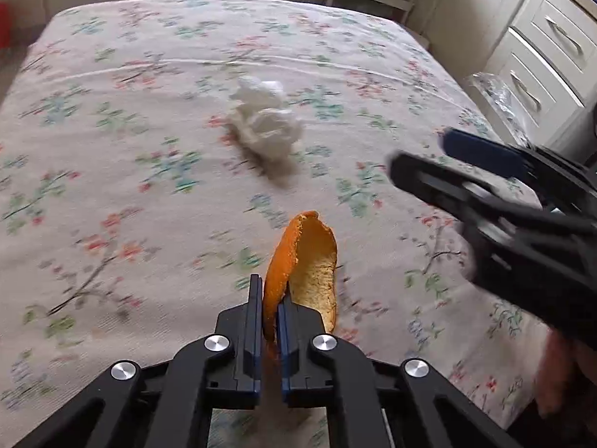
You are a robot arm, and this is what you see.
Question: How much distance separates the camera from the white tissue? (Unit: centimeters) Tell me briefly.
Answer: Close to 17.4 cm.

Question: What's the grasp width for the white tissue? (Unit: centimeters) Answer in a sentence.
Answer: It measures about 3.5 cm.

